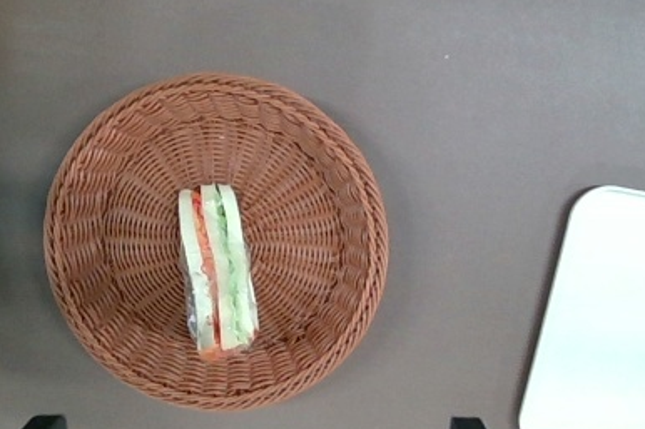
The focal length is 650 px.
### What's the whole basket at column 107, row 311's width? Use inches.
About 11.5 inches

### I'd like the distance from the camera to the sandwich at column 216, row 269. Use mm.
About 516 millimeters

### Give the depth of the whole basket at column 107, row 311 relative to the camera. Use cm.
About 58.7 centimeters

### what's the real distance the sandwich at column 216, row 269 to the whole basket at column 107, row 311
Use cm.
About 13.7 centimeters

